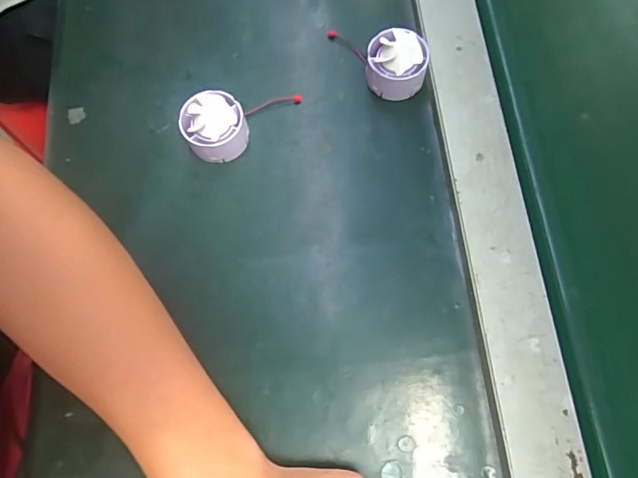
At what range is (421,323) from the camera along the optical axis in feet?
1.03

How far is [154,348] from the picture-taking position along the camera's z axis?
0.28 meters

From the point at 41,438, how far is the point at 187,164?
21.1cm

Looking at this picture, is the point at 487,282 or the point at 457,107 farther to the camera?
the point at 457,107

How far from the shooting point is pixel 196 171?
36.2 centimetres

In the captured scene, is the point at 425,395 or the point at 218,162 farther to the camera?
the point at 218,162

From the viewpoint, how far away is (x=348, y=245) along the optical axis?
33.4 cm

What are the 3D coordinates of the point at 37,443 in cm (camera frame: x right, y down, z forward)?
(-18.1, 13.2, 30.3)

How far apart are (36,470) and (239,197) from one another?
223 millimetres

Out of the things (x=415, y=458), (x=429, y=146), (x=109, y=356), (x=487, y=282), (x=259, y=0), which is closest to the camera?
(x=109, y=356)

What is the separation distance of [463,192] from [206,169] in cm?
19.6

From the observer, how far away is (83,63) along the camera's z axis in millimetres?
394

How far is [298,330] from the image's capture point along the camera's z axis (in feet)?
1.05

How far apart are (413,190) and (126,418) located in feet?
0.78

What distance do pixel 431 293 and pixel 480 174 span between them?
99mm

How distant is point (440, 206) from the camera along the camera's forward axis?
1.126ft

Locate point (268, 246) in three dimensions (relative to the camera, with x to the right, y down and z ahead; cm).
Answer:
(-3.6, 0.5, 34.0)

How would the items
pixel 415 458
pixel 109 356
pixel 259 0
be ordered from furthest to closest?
pixel 259 0 → pixel 415 458 → pixel 109 356

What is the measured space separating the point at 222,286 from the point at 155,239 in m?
0.06

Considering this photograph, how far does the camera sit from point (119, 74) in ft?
1.28

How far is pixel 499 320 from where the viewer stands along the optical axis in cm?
31.1

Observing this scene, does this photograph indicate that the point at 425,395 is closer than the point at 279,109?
Yes

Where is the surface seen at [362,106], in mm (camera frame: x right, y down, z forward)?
(36, -106, 374)
